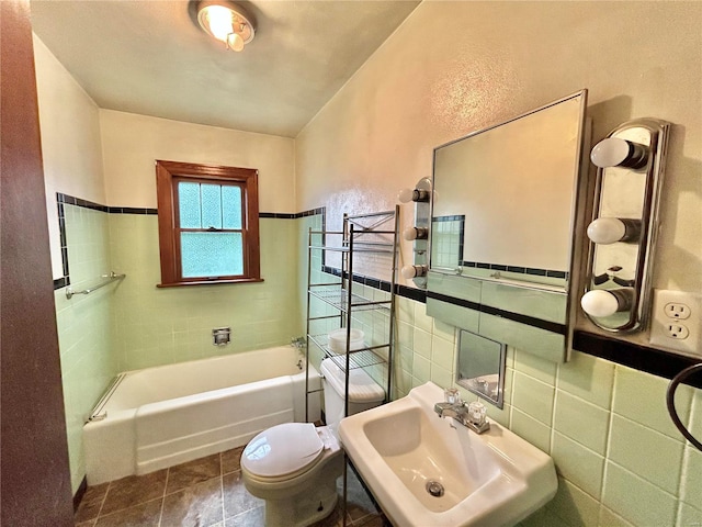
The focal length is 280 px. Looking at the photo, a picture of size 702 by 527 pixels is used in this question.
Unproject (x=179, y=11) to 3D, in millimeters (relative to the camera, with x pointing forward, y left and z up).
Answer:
(1216, 736, 1079)

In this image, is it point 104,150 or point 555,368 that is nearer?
point 555,368

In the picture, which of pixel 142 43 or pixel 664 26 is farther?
pixel 142 43

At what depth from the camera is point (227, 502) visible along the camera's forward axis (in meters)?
1.61

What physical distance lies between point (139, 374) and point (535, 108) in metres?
3.09

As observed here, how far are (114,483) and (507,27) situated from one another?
3003 millimetres

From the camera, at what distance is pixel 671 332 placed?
598 millimetres

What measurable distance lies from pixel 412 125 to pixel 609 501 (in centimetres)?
140

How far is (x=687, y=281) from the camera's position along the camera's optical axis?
22.9 inches

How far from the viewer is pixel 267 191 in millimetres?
2748

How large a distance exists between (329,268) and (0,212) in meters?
1.85

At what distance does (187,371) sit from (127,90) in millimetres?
2220

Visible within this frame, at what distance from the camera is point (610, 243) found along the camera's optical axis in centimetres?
61

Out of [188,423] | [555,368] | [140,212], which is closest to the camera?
[555,368]

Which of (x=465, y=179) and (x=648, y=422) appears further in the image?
(x=465, y=179)

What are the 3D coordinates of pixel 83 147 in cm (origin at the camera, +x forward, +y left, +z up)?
(189, 178, 77)

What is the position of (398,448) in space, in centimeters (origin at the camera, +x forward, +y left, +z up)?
(110, -19, -72)

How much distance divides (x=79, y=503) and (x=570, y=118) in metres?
2.86

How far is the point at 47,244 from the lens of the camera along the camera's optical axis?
531 mm

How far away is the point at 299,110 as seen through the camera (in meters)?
2.19

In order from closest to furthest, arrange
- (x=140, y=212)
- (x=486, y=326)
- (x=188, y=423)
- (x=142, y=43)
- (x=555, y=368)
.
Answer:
(x=555, y=368) < (x=486, y=326) < (x=142, y=43) < (x=188, y=423) < (x=140, y=212)

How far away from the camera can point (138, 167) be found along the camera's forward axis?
231 cm

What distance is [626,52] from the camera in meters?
0.65
